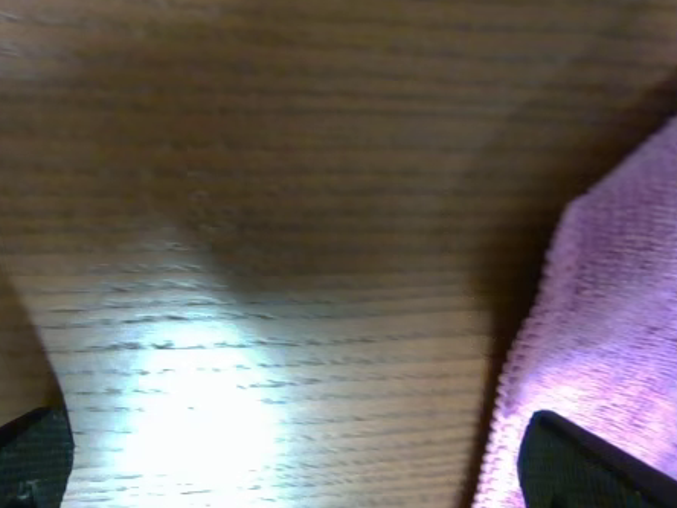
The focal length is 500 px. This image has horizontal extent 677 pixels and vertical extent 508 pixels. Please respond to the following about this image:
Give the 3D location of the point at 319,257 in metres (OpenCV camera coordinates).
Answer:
(-0.004, 0.001, 0.093)

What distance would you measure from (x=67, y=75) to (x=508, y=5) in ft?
0.239

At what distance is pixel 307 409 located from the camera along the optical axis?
0.343ft

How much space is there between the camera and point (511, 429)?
11.6cm

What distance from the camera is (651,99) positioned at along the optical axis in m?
0.101

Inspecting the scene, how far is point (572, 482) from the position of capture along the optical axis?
8.3 cm

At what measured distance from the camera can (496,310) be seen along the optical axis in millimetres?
109

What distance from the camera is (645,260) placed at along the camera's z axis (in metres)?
0.105

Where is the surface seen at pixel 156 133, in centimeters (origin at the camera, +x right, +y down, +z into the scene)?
(-3.0, -2.0, 7.8)

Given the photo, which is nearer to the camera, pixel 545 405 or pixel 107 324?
pixel 107 324

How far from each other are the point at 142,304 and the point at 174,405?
2.3 centimetres

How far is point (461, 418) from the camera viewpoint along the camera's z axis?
117 mm

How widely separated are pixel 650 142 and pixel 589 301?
3.3cm

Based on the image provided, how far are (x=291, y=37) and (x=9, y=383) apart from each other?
7.9 cm

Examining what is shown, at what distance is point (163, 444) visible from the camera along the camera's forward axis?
3.85 inches

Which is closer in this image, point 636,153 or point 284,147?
point 284,147

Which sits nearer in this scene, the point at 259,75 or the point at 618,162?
the point at 259,75

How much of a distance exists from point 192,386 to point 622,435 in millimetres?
104

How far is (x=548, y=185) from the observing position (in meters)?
0.102

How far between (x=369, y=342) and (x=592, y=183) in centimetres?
5.5

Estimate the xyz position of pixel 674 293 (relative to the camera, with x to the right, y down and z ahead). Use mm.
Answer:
(70, 8, 111)
